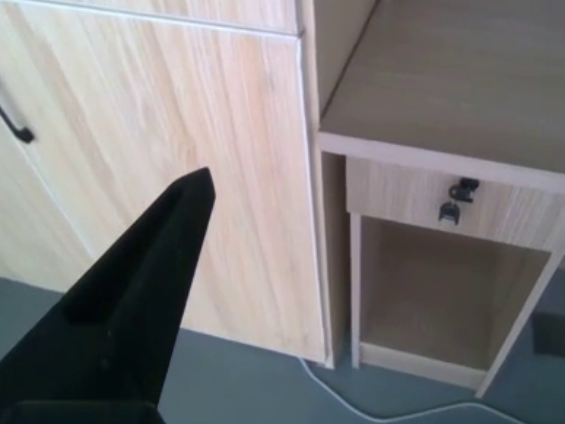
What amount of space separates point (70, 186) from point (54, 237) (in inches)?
7.69

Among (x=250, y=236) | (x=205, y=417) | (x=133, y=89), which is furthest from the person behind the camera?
(x=205, y=417)

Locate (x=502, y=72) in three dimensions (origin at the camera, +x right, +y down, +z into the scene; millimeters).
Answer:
(267, -168, 545)

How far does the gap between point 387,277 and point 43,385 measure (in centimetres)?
95.8

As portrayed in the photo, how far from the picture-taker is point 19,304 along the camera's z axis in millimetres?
1183

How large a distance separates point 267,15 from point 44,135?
1.298 feet

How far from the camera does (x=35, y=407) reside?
7.2 cm

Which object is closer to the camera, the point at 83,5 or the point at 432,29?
the point at 83,5

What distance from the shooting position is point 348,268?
83.4cm

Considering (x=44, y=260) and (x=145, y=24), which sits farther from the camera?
(x=44, y=260)

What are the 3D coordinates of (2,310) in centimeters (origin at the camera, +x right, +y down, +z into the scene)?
(-61.4, 22.0, 117.8)

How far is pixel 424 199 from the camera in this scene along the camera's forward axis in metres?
0.537

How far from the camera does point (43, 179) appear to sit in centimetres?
76.9

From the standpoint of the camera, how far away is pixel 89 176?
2.365 ft

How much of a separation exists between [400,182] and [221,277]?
39.1cm

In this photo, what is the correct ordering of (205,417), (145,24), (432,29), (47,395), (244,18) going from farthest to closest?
(205,417)
(432,29)
(145,24)
(244,18)
(47,395)

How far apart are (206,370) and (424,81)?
0.759m

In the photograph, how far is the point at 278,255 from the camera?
708mm

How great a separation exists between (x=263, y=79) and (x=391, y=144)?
0.475 ft

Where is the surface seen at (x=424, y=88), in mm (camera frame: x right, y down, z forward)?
(166, -143, 540)

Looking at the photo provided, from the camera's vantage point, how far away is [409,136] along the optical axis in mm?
490

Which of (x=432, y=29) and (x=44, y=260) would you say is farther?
(x=44, y=260)

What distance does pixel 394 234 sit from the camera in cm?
105.4
